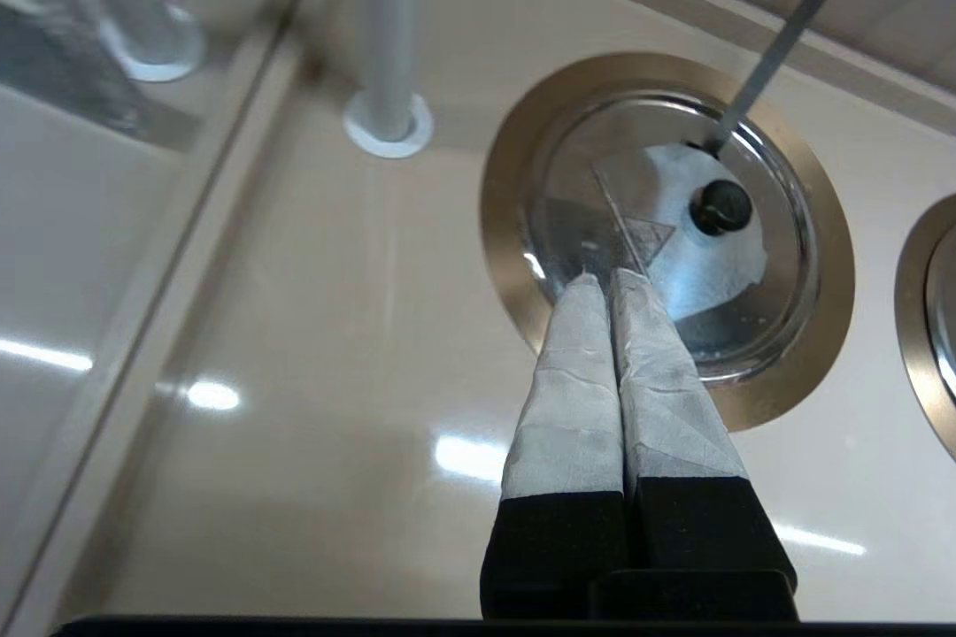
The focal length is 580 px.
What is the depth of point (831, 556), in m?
0.394
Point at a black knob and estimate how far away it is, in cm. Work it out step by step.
Pixel: (724, 209)
Edge pixels: (691, 213), (750, 200)
Size in pixels = sqrt((750 - 691)**2 + (213 - 200)**2) = 60 px
Actual size ~ 4.5 cm
Distance from the camera = focal length * actual size / size in pixels = 580 * 4.5 / 60 = 43.5 cm
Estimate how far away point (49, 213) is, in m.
0.330
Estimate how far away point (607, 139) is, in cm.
43.8
